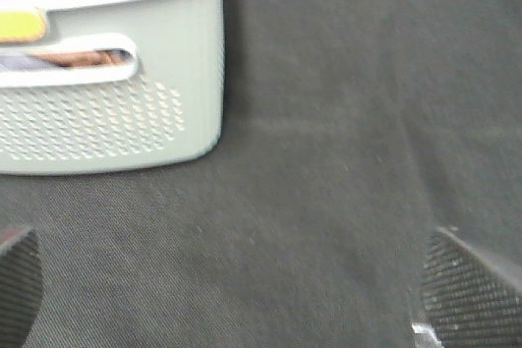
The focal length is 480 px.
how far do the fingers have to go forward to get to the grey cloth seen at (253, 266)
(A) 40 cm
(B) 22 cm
B

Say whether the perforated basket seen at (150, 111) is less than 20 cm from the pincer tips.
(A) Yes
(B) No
B

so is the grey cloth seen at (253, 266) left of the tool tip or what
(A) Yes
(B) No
B

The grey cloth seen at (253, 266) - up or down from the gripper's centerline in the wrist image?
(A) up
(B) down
B

